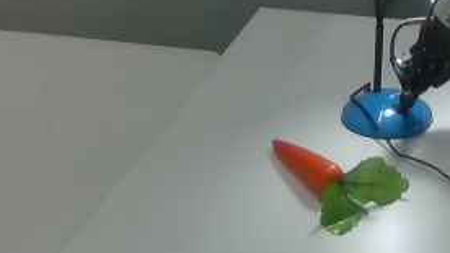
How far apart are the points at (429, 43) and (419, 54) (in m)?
0.03
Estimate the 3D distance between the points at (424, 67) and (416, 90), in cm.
5.0
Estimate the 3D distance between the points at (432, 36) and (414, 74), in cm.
8.9
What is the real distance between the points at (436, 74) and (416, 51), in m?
0.06
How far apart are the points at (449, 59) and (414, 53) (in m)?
0.05
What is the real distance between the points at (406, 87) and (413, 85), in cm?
1.3
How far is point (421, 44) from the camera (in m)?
1.36
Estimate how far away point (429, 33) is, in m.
1.34
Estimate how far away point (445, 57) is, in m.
1.35
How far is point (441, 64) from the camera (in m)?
1.40
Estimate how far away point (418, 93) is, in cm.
144.9
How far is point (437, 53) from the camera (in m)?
1.35
